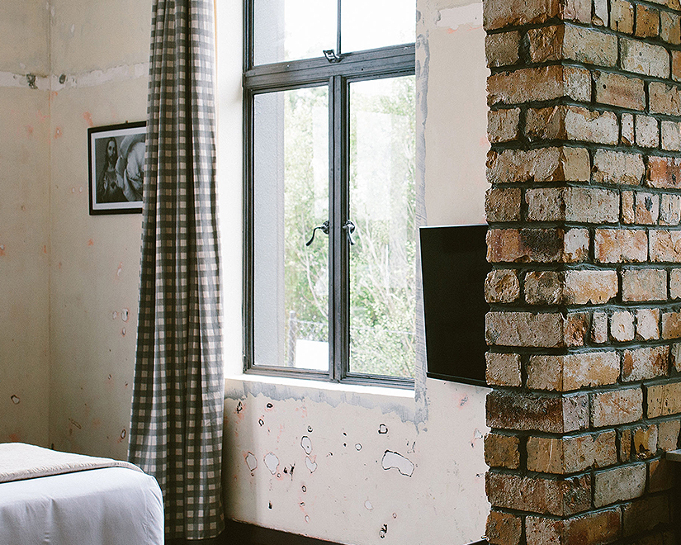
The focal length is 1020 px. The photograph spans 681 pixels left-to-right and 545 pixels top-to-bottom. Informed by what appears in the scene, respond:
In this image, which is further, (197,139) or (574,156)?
(197,139)

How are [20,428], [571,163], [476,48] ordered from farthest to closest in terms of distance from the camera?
[20,428], [476,48], [571,163]

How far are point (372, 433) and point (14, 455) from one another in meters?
1.30

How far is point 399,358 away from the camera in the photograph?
159 inches

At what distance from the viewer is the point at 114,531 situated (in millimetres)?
3380

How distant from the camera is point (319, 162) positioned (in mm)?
4385

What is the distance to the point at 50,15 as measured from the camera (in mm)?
5527

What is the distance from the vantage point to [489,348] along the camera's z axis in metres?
2.26

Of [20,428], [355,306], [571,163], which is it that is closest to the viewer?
[571,163]

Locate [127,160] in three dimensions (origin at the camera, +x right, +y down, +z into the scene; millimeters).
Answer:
(-1044, -551, 5022)

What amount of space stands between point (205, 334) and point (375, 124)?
3.82 ft

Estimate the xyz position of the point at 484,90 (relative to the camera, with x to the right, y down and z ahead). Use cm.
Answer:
(50, -64, 352)

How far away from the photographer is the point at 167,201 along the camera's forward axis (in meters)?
4.47

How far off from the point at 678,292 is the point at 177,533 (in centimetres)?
266

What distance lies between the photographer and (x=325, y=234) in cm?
436

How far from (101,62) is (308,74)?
4.54 ft

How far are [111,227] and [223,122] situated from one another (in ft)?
3.09

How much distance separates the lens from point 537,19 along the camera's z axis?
214 cm

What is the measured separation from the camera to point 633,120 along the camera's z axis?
2305 millimetres

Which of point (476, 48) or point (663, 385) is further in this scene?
point (476, 48)

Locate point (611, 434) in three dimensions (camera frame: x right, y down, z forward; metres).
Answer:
(0.60, 0.36, 2.26)

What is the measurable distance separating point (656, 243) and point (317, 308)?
7.18 feet

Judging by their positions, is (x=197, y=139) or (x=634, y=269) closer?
(x=634, y=269)
